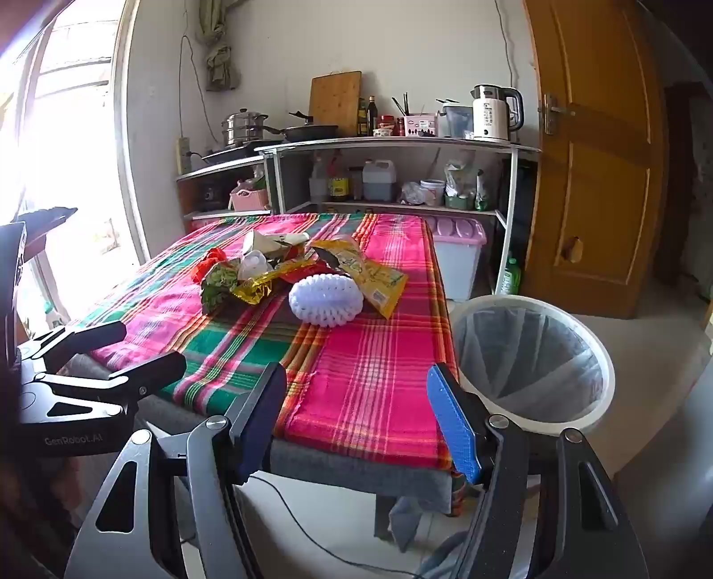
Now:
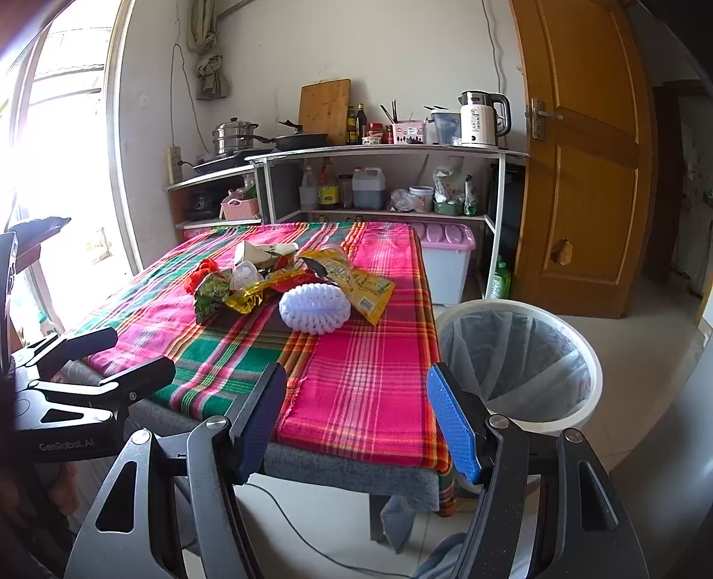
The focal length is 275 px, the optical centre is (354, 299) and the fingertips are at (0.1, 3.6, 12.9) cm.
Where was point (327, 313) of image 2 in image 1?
[338, 305]
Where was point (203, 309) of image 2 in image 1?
[210, 299]
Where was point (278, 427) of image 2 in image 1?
[285, 424]
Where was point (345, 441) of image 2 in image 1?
[356, 440]
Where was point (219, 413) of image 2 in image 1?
[221, 410]
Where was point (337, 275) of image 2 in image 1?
[349, 265]
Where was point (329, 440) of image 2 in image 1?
[339, 439]
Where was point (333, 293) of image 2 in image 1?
[345, 284]
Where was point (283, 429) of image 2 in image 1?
[291, 426]
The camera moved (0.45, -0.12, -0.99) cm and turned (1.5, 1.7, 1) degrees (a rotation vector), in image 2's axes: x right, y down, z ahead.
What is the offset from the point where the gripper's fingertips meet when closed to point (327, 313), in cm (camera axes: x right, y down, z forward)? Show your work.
Same point in image 1: (338, 305)
Lens distortion: small
Corrected for the turn = (338, 305) rotated by (-1.5, -1.7, -1) degrees = (330, 313)
Parallax in x = 330 - 327 = 3 px, too small to triangulate
Estimated depth ≈ 26.2 cm
Right of the camera = (x - centre x) × depth / focal length = (327 - 354) × 26.2 / 275 = -2.6 cm
Down from the camera = (y - centre y) × depth / focal length = (313 - 299) × 26.2 / 275 = 1.3 cm
Offset = (right, down, depth) - fingertips = (-2.6, 1.3, 26.2) - (0.1, 3.6, 12.9) = (-2.7, -2.3, 13.3) cm
Between the fingers? no
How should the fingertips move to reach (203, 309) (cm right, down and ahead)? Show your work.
Same point in image 1: (210, 299)
Lens distortion: too large to triangulate
Estimated depth ≈ 29.3 cm
Right of the camera ≈ -18.0 cm
Down from the camera ≈ 1.2 cm
Offset = (right, down, depth) - fingertips = (-18.0, 1.2, 29.3) - (0.1, 3.6, 12.9) = (-18.1, -2.4, 16.4) cm
Between the fingers? no
